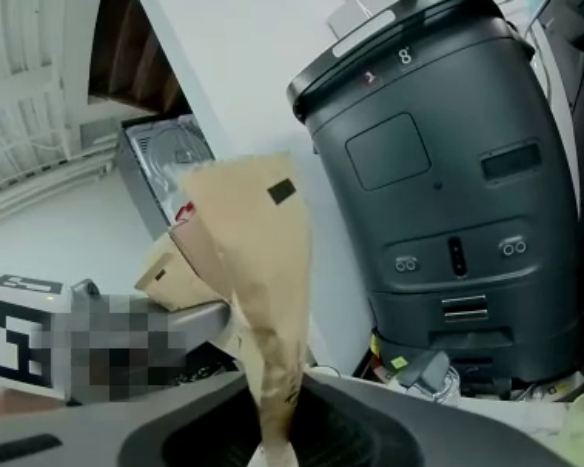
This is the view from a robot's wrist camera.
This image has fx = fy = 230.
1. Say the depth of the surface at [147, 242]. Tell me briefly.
The surface at [147, 242] sits about 2.71 m away.
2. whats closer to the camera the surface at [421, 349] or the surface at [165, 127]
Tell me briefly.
That's the surface at [421, 349].
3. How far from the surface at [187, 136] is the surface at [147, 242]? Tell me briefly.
roughly 1.88 m
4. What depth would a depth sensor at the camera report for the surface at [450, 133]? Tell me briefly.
0.37 m or so.
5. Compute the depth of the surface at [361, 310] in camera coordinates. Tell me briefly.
The depth is 0.87 m.
